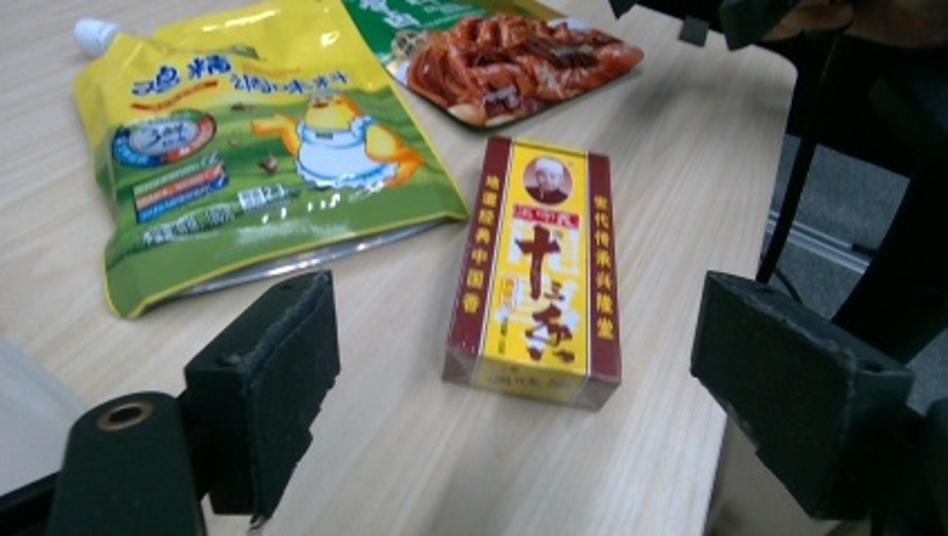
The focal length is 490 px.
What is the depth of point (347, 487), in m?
0.151
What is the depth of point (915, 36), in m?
0.271
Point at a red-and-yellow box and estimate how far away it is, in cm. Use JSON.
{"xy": [535, 322], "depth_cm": 16.8}
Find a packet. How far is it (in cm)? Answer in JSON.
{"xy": [271, 170], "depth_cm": 19.9}
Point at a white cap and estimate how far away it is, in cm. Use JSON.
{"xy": [92, 32], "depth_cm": 25.5}
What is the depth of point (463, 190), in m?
0.239
